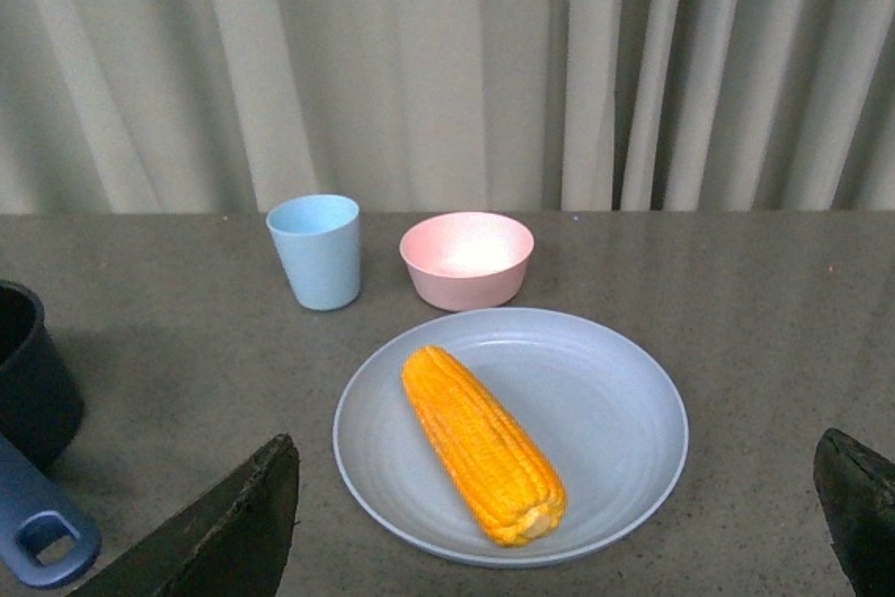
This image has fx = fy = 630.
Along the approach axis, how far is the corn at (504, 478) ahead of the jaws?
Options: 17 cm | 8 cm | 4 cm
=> 17 cm
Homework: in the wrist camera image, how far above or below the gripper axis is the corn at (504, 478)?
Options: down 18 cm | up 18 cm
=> down 18 cm
